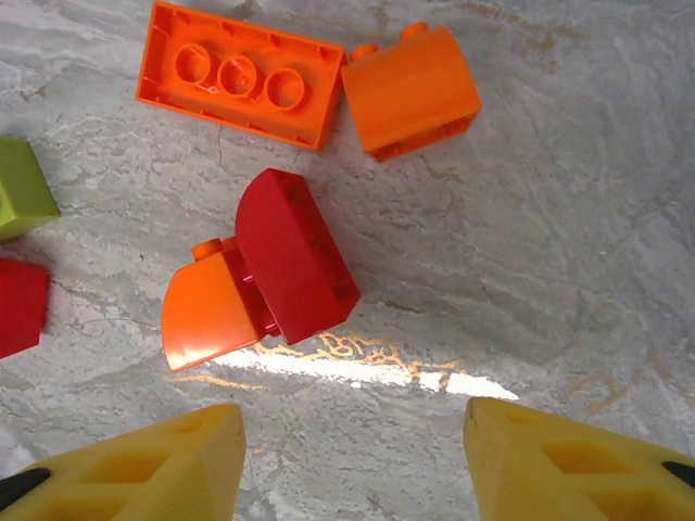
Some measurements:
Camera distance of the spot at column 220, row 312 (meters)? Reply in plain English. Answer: That's 0.123 m.
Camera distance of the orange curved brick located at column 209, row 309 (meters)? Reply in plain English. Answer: That's 0.124 m.
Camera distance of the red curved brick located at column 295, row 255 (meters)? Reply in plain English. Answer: That's 0.117 m.
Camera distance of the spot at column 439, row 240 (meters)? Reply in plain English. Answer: That's 0.141 m.
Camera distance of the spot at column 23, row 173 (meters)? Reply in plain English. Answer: That's 0.154 m.
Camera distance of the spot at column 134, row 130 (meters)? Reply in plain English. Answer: That's 0.154 m.
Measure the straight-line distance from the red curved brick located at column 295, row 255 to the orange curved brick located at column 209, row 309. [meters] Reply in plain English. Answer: roughly 0.031 m
